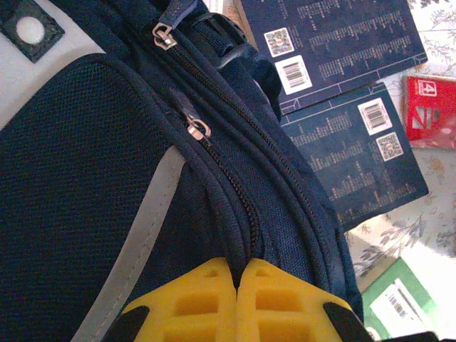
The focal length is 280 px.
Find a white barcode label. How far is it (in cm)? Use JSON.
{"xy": [292, 69], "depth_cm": 27.3}
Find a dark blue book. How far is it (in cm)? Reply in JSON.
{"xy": [350, 138], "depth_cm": 27.8}
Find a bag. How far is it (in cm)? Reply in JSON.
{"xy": [174, 108], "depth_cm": 10.7}
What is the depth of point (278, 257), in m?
0.10
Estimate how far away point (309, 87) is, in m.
0.28
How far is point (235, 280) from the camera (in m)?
0.08
